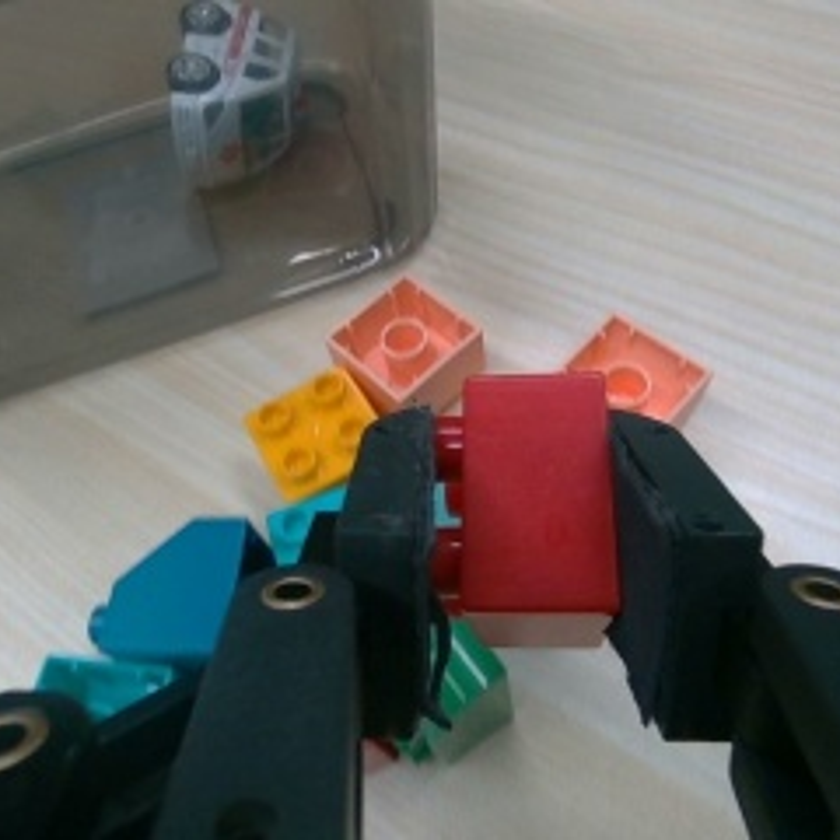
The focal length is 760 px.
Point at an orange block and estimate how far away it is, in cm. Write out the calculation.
Location: (407, 344)
Edges: (365, 390), (455, 312)
Apparent span = √((455 − 365)² + (390 − 312)²) = 119 px
Actual span ≈ 3.4 cm
Depth = focal length × actual span ÷ apparent span = 760 × 3.4 ÷ 119 = 21.7 cm
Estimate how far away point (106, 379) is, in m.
0.243
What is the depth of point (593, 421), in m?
0.095
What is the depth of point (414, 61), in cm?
19.1
